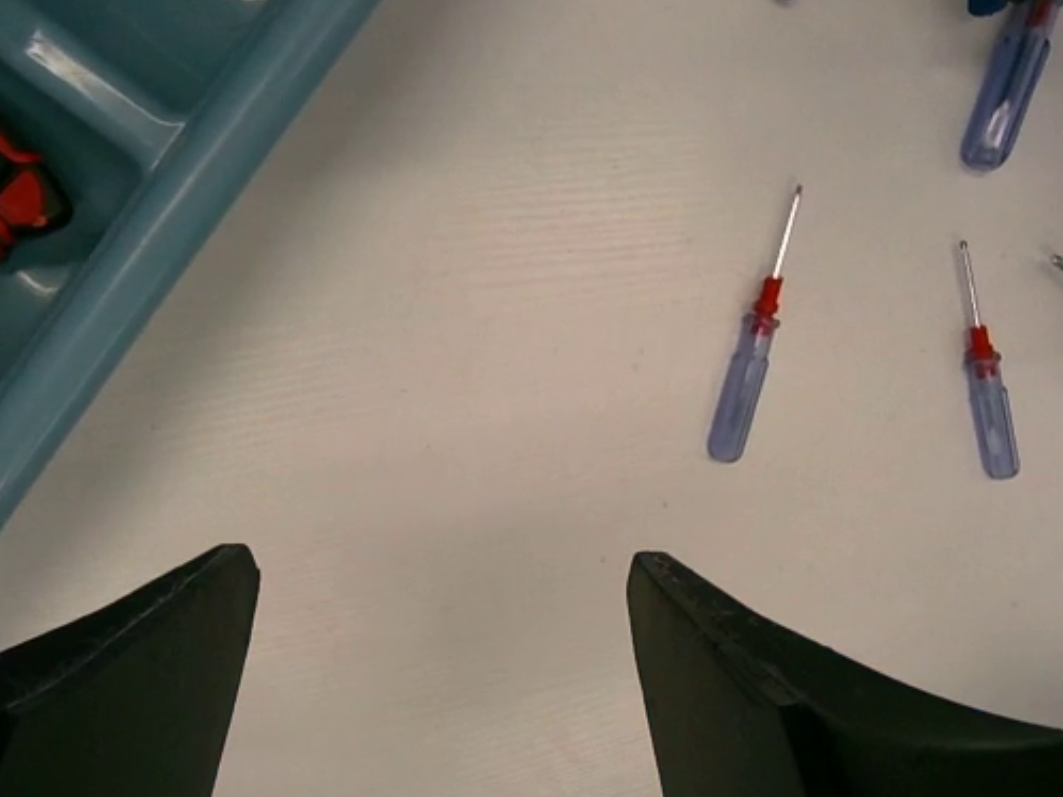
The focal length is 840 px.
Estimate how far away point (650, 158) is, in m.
0.35
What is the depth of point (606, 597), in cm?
39.7
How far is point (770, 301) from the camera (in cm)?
37.2
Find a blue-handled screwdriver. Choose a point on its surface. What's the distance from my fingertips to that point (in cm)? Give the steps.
Where the fingertips would meet: pixel (442, 565), depth ≈ 14.9 cm
Blue-handled screwdriver: pixel (989, 403), depth ≈ 41.6 cm
Ahead = object depth − fingertip depth = 41.6 − 14.9 = 26.7 cm
Right of the fingertips ≈ 26.6 cm
Down from the fingertips ≈ -5.1 cm
Total distance = √(ahead² + right² + down²) = √(26.7² + 26.6² + (-5.1)²) = 38.0 cm
